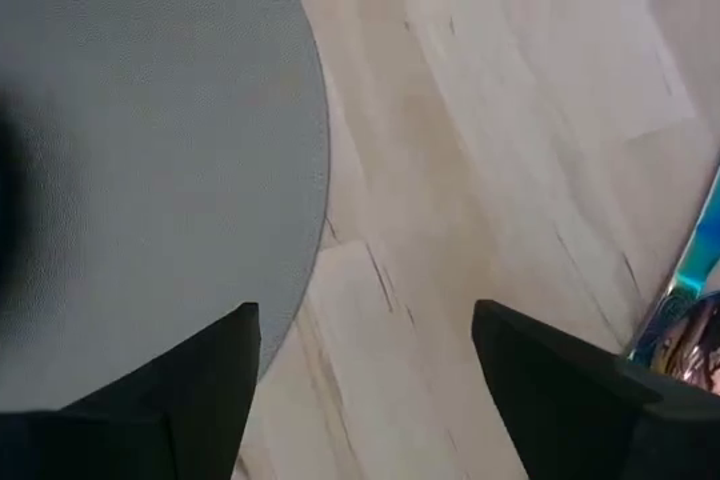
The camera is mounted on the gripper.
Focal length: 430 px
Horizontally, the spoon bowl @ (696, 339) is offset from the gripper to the right.
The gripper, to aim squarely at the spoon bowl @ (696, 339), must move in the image down.
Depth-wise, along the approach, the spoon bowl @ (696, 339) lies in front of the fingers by forty-two millimetres.
